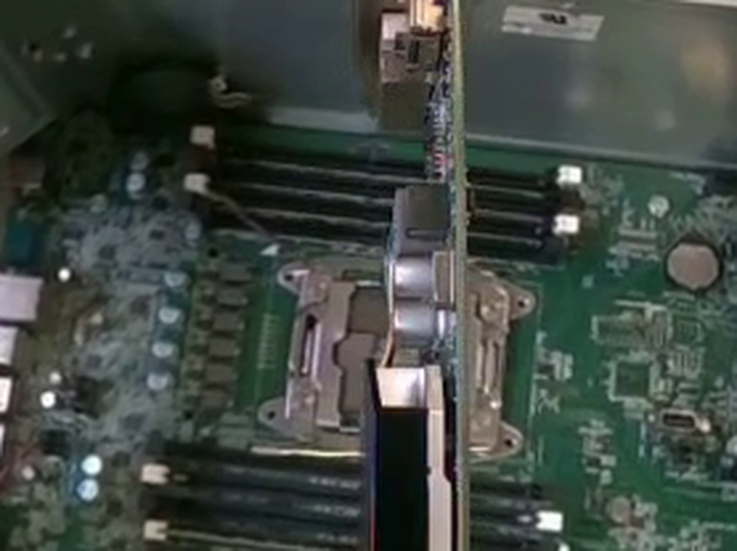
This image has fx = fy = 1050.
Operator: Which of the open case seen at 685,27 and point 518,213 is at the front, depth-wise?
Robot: open case seen at 685,27
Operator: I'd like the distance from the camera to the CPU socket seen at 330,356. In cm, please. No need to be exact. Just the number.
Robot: 41
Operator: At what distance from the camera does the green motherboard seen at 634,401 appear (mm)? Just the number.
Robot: 410
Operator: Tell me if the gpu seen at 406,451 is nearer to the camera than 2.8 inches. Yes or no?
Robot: no
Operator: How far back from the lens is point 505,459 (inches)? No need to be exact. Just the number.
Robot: 16
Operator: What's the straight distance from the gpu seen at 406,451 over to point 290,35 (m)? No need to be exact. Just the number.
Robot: 0.23
